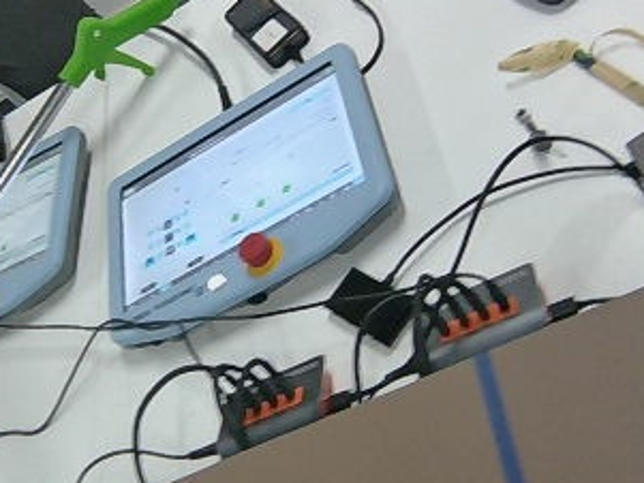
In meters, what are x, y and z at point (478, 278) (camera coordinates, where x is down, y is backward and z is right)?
(0.025, -0.672, 0.104)

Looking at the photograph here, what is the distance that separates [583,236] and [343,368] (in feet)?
0.67

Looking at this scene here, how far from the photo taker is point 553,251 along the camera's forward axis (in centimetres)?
72.1

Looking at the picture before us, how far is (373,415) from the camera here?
60.0cm

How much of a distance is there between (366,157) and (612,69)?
0.20 meters

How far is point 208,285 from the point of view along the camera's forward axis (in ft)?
2.79

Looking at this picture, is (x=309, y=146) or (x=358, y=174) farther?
(x=309, y=146)

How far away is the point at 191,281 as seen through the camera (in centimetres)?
86.7

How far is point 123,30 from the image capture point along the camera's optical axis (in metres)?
1.07

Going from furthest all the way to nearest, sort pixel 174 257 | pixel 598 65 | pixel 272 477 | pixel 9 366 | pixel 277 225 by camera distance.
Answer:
pixel 9 366 → pixel 174 257 → pixel 277 225 → pixel 598 65 → pixel 272 477

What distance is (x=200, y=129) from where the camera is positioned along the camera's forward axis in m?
0.97

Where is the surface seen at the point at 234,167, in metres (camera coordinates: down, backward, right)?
(-0.069, -0.919, -0.082)

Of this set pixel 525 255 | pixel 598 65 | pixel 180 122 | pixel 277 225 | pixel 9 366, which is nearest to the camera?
pixel 525 255

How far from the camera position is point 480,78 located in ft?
2.79

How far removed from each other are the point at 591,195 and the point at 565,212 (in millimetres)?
22

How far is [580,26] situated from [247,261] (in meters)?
0.34

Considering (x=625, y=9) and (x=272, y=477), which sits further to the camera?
(x=625, y=9)

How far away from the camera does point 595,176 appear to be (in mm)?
736

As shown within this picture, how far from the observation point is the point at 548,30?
2.746 ft

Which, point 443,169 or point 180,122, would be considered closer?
point 443,169

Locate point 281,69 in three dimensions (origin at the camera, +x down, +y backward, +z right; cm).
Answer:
(-17.8, -101.1, -4.2)

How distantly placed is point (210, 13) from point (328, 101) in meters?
0.31

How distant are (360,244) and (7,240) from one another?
44.5 centimetres
